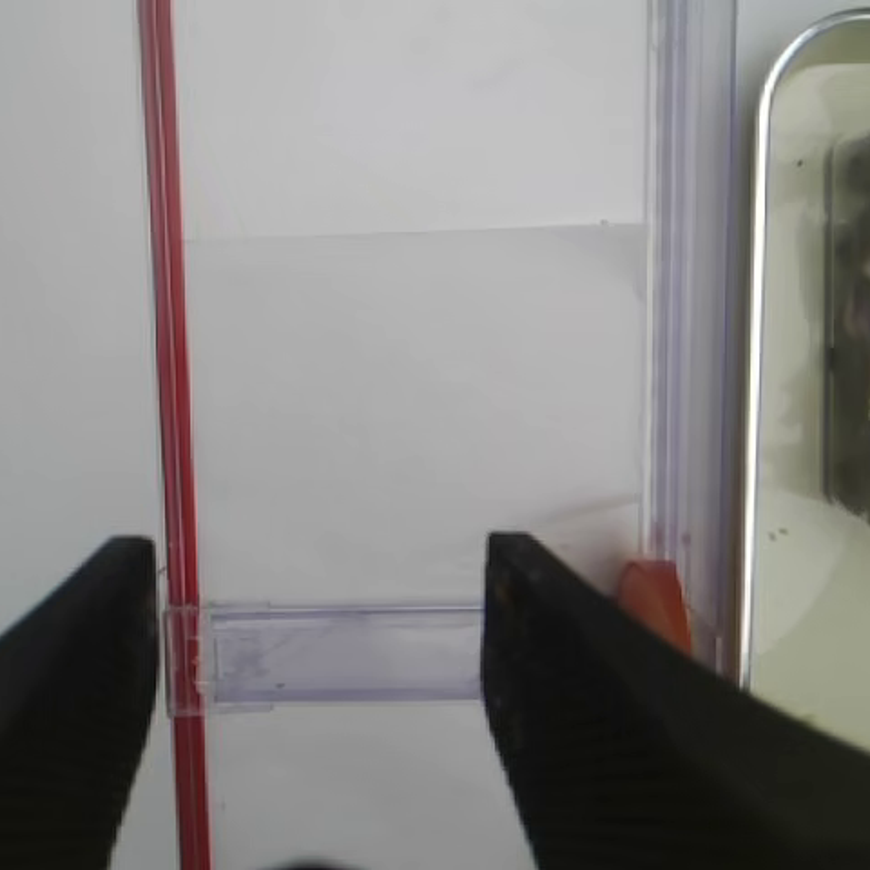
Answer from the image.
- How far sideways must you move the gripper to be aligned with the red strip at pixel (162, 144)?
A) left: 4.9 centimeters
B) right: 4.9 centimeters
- A) left: 4.9 centimeters
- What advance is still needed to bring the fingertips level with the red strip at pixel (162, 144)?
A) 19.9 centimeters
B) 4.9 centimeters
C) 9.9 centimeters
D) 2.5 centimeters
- A) 19.9 centimeters
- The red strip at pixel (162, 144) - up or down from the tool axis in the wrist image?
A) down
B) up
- B) up
